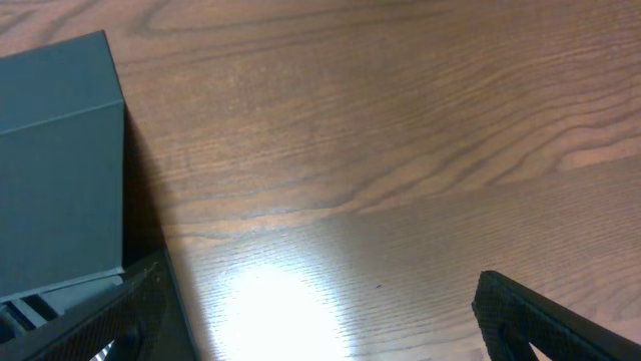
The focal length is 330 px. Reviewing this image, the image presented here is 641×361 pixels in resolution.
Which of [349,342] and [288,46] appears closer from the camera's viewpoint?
[288,46]

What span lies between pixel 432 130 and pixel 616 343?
310 millimetres

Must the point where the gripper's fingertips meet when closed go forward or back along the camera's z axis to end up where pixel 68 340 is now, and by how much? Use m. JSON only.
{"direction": "back", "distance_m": 0.034}

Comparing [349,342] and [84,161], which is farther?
[349,342]

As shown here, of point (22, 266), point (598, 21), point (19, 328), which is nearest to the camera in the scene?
point (22, 266)

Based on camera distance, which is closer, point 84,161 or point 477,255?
point 84,161

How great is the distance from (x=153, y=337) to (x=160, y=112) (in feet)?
1.02

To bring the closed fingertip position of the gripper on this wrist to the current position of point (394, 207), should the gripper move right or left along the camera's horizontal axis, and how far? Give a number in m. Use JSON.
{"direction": "right", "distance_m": 0.084}

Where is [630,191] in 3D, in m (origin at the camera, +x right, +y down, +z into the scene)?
(0.340, 0.013, 0.350)

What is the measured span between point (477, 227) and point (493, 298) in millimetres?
298

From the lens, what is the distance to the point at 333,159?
0.35m

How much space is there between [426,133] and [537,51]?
0.476 ft

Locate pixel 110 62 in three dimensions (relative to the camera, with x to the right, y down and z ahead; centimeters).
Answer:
(-22.2, -12.5, 34.5)

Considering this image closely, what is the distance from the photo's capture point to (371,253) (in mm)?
358

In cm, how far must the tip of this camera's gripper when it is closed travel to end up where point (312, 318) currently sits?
29.6

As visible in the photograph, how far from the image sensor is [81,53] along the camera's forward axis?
345 millimetres

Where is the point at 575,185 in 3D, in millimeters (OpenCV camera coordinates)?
(280, 6, 350)

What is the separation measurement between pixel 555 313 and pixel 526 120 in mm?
341

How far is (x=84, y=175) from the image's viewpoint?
315mm

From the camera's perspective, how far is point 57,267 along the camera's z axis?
0.930 feet

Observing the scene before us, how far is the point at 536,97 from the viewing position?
0.34 meters

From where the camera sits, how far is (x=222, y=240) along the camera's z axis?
1.180 ft

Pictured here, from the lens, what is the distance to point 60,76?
0.35 m

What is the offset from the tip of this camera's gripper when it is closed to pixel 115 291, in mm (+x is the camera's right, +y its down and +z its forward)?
(-48, -8, -18)

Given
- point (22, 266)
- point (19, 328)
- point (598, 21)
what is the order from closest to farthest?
1. point (22, 266)
2. point (598, 21)
3. point (19, 328)

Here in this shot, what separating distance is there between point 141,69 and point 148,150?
8.7 cm

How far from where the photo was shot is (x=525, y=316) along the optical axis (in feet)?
0.24
